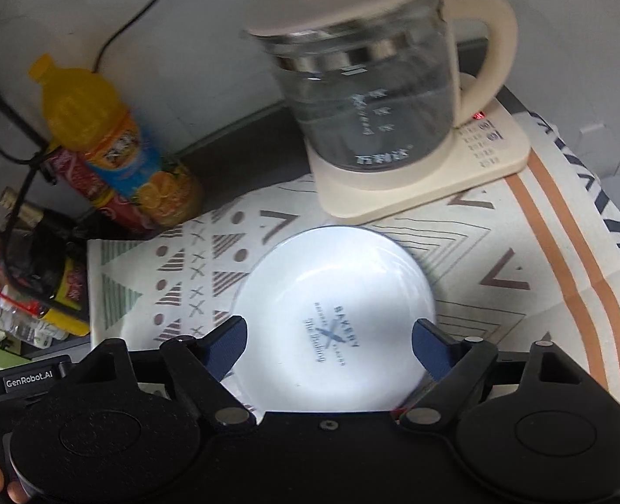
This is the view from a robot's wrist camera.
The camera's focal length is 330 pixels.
farther item, the spot at 392,490 vs the spot at 350,185 ... the spot at 350,185
est. distance the spot at 131,100 to the spot at 297,183 ... 235 mm
real distance the spot at 350,185 to the spot at 392,490 ... 276 mm
depth reading for the spot at 81,141 ... 259 mm
line length the spot at 184,303 to the spot at 379,256 ... 219 mm
front-most of the spot at 379,256, the spot at 184,303 ... the spot at 379,256
